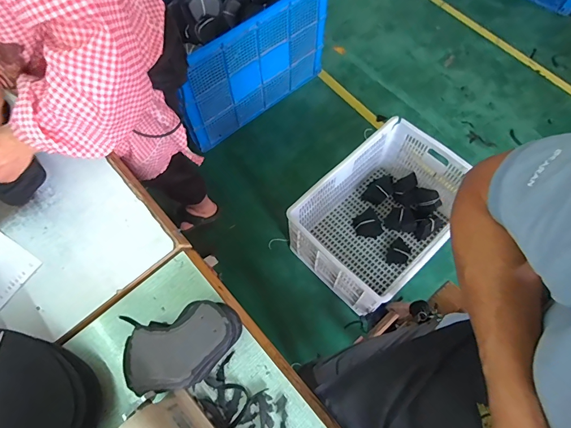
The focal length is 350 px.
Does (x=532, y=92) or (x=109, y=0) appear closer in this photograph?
(x=109, y=0)

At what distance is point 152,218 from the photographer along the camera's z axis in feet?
2.042

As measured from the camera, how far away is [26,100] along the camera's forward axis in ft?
1.588

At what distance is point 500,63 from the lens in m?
1.678

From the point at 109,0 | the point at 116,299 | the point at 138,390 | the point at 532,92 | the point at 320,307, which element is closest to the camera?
the point at 109,0

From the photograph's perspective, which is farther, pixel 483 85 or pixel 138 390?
pixel 483 85

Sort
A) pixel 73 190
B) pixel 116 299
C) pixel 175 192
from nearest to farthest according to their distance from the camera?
1. pixel 116 299
2. pixel 73 190
3. pixel 175 192

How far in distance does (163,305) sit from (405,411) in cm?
38.5

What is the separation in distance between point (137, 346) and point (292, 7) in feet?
4.240

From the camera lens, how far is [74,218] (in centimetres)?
62.6

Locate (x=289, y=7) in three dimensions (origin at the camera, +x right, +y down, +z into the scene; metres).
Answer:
(0.014, -0.774, 1.318)

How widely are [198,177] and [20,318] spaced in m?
0.662

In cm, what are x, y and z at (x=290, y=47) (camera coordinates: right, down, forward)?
(2.2, -69.1, 146.0)

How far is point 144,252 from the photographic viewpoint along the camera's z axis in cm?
59.8

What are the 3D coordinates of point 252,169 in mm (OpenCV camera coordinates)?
(-138, -190, 1490)

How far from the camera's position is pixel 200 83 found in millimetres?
1272

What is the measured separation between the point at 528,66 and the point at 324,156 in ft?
3.579

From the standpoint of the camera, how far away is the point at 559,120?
1.508 metres

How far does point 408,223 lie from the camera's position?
1.347 meters

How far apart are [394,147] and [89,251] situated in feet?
3.731

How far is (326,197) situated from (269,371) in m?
0.800

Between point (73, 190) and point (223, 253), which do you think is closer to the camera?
point (73, 190)

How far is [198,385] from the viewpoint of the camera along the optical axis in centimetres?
51.6
